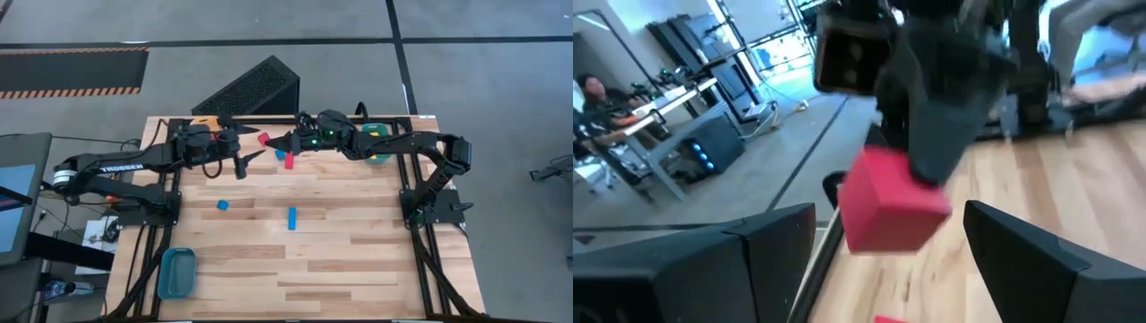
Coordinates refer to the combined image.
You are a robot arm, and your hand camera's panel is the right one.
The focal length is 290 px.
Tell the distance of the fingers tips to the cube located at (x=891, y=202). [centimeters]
I estimate 1.6cm.
